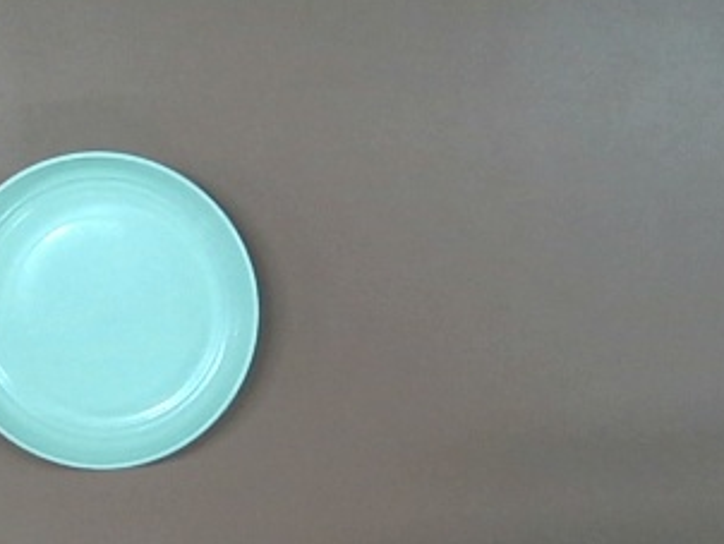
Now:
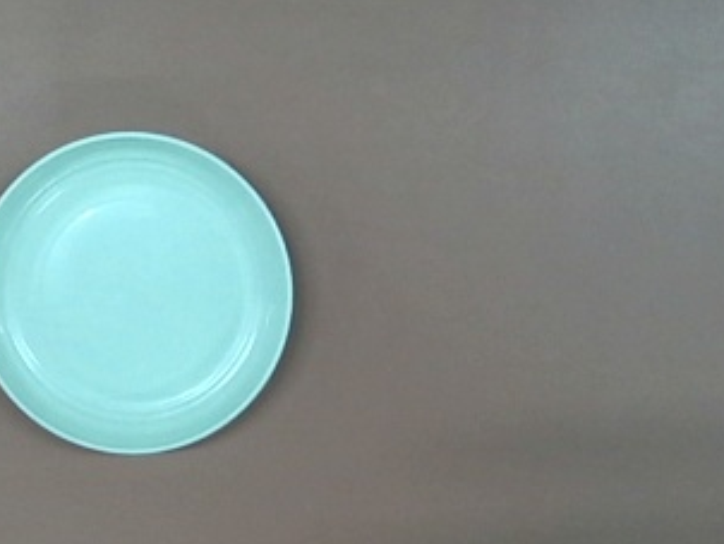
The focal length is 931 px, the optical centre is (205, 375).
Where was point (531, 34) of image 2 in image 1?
[484, 43]
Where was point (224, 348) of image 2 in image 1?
[194, 362]
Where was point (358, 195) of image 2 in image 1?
[321, 206]
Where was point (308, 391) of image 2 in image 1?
[279, 402]
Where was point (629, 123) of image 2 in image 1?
[585, 126]
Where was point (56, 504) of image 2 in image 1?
[34, 521]
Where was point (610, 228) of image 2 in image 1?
[571, 230]
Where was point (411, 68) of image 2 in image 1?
[367, 80]
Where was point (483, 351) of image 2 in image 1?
[450, 355]
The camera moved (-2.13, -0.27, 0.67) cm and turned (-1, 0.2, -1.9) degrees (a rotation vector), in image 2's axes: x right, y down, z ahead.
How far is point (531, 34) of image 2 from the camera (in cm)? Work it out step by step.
Same point in image 1: (484, 43)
Lens distortion: small
With the camera's turn undone = (484, 43) rotated by (1, -0.2, 1.9) degrees = (493, 34)
Shift in x = 493 - 531 = -38 px
Pixels from centre = 493 - 205 = 288 px
Depth = (focal length × move right - pixels from centre × move ahead) / shift = (931 × (-2.13) - 288 × 0.67) / (-38) = (-1983.03 - 192.96) / (-38) = -2175.99 / (-38) = 57.3 cm
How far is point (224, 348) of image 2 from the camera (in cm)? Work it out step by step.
Same point in image 1: (194, 362)
Lens distortion: small
With the camera's turn undone = (194, 362) rotated by (1, -0.2, 1.9) degrees = (191, 345)
Shift in x = 191 - 224 = -33 px
Pixels from centre = 191 - 205 = -14 px
Depth = (focal length × move right - pixels from centre × move ahead) / shift = (931 × (-2.13) - (-14) × 0.67) / (-33) = (-1983.03 - (-9.38)) / (-33) = -1973.65 / (-33) = 59.8 cm
